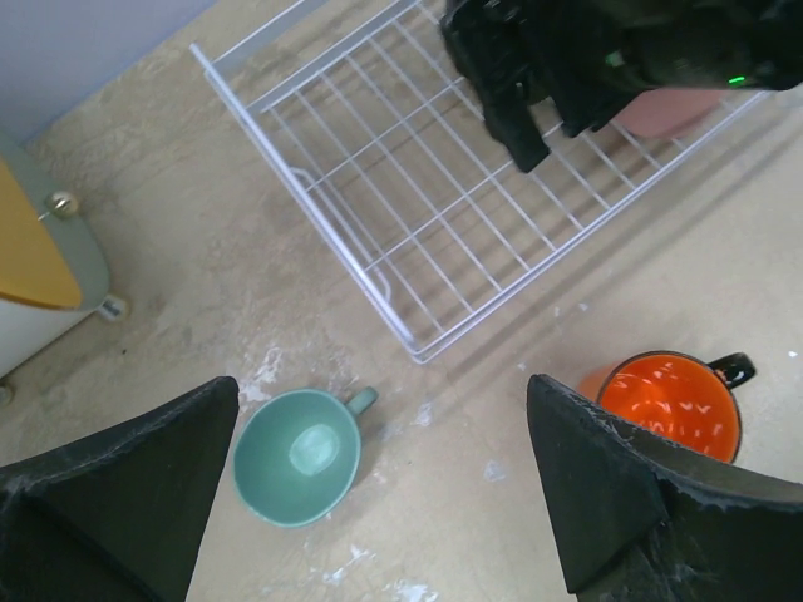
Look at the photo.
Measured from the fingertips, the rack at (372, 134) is 14 inches away.
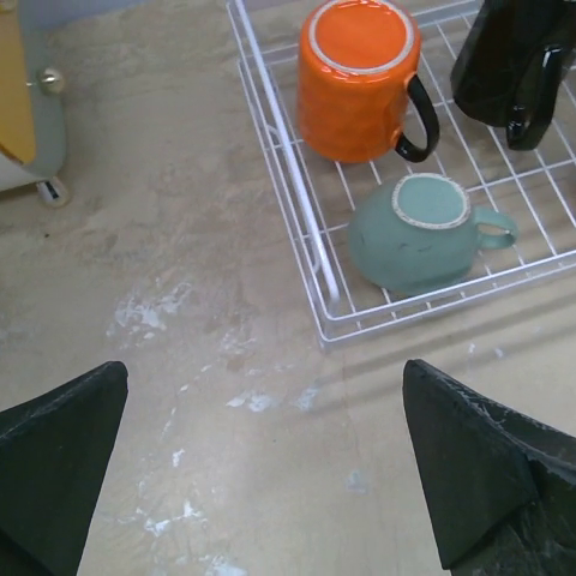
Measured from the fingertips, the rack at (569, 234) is 14 inches away.
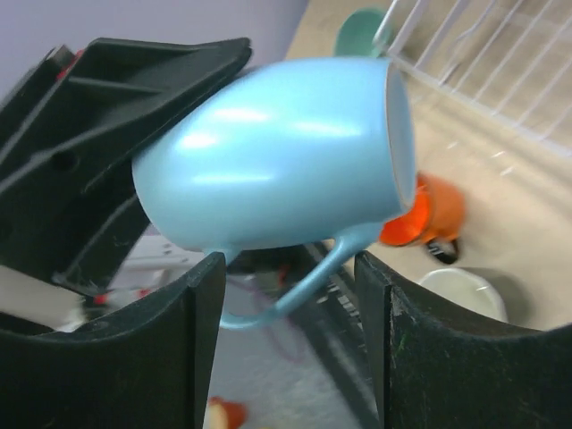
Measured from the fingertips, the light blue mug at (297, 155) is 2 inches away.
